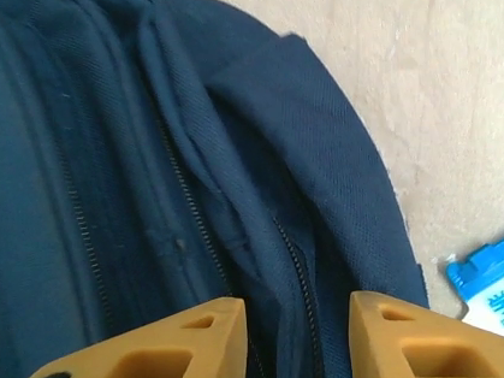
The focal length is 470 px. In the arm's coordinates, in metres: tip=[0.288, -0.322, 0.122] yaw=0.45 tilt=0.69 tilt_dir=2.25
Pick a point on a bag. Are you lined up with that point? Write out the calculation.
Bag: at (132, 157)
Going straight down, the gripper lands at: (312, 299)
Error right in the picture ~ -0.054 m
Error up in the picture ~ 0.038 m
Picture right, in the arm's axes = (cos(yaw), sin(yaw)) = (cos(0.45), sin(0.45)) = (0.900, 0.435)
Picture up, in the arm's axes = (-sin(yaw), cos(yaw)) = (-0.435, 0.900)
Move = error right * picture right + error up * picture up = -0.054 * (0.900, 0.435) + 0.038 * (-0.435, 0.900) = (-0.065, 0.011) m
Target = tip + move = (0.288, -0.322) + (-0.065, 0.011) = (0.223, -0.311) m
Distance to move = sqrt((-0.065)**2 + 0.011**2) = 0.066 m
Lined up (within 0.02 m)? 0.066 >= 0.02, so no
